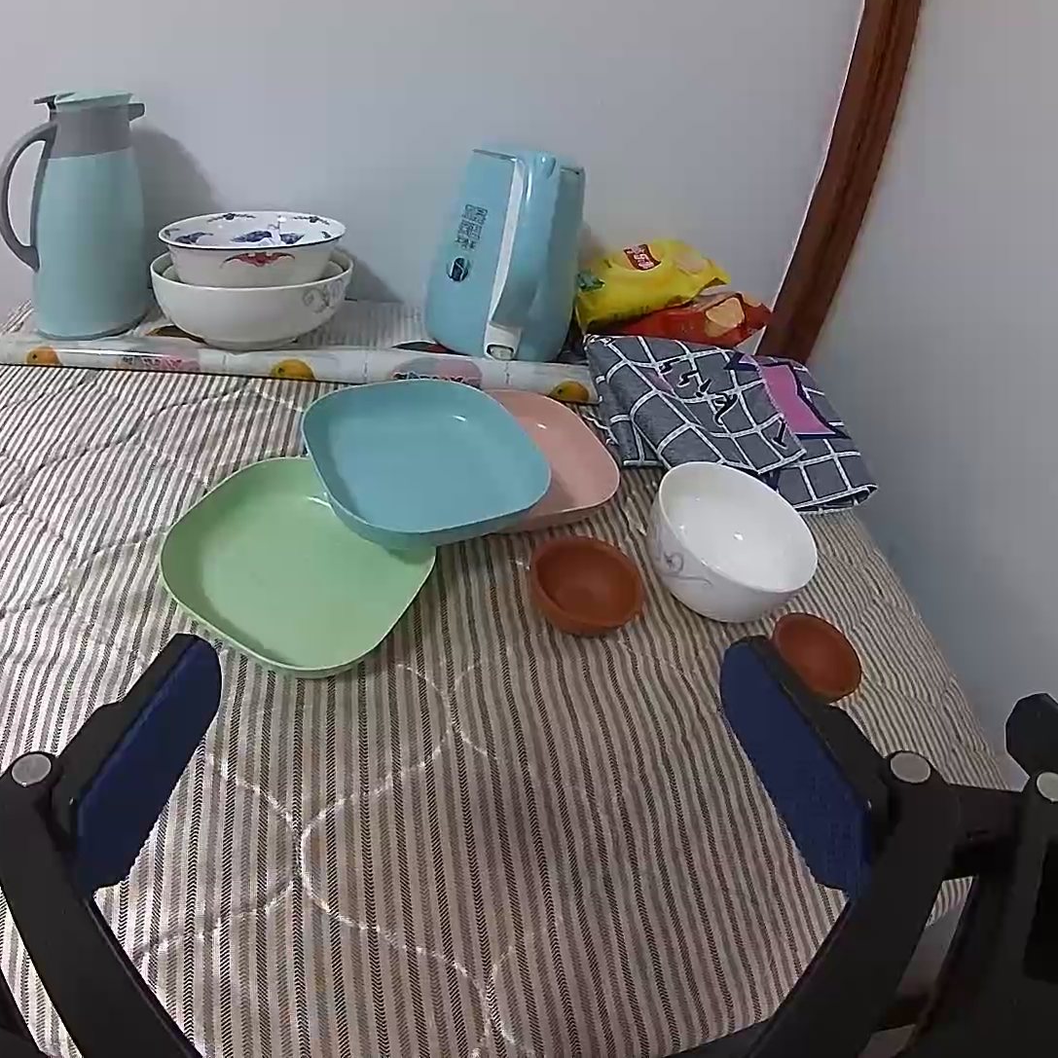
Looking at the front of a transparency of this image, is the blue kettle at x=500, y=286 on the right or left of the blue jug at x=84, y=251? right
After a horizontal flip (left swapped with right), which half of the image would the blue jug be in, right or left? right
